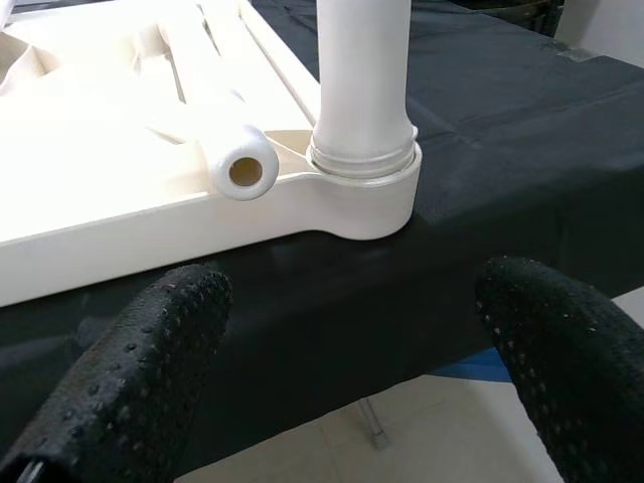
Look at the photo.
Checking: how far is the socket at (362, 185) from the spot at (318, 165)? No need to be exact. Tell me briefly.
About 3 cm.
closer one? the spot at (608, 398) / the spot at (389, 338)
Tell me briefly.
The spot at (608, 398).
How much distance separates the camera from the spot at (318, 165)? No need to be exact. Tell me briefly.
Roughly 21 cm from the viewpoint.
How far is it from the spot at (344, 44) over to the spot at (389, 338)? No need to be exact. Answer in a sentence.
They're about 15 cm apart.
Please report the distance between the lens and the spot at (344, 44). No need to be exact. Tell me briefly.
About 17 cm.
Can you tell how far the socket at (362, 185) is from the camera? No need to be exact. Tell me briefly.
Around 20 cm.
